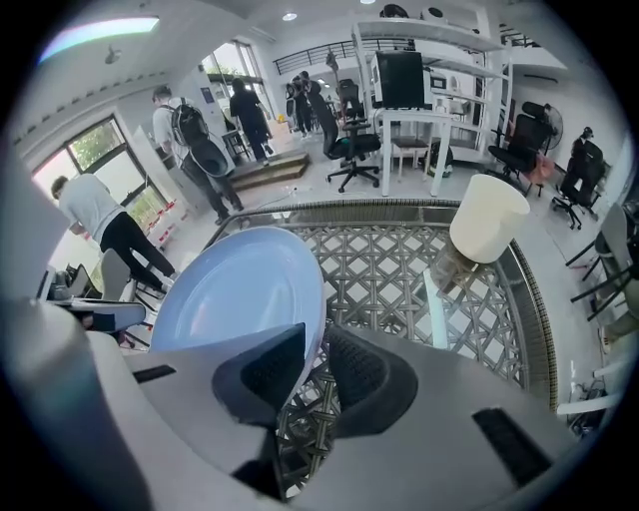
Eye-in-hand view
How far back from the lens is the point at <331, 223>? Round it.
1 foot.
From where this photo was taken, how far away is the point at <441, 158>? Round it.
3 feet.
How much further from the lens than the point at <426, 186> is the point at <231, 128>? Round it.
5 feet.
